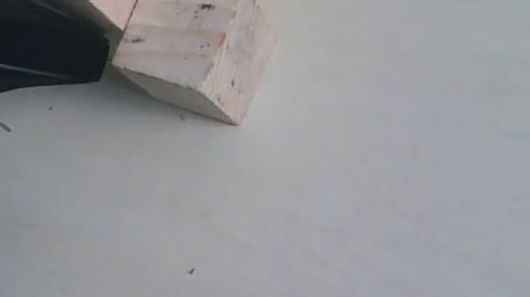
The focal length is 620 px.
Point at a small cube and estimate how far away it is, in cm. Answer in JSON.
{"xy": [197, 45], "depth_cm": 26.7}
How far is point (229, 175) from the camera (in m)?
0.303
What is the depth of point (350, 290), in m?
0.267
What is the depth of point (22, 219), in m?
0.348
